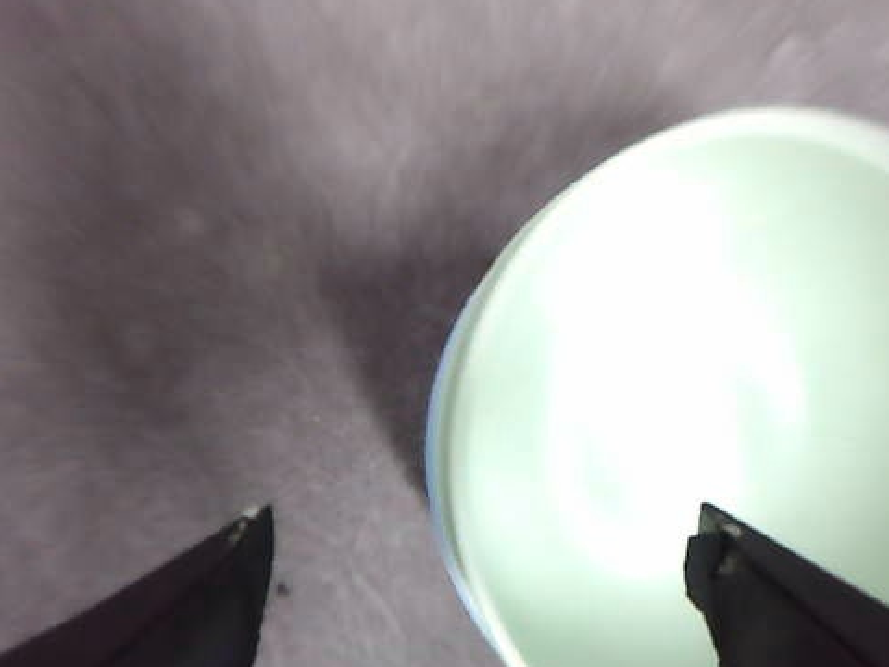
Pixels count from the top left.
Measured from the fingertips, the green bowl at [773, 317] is 0.14 m away.
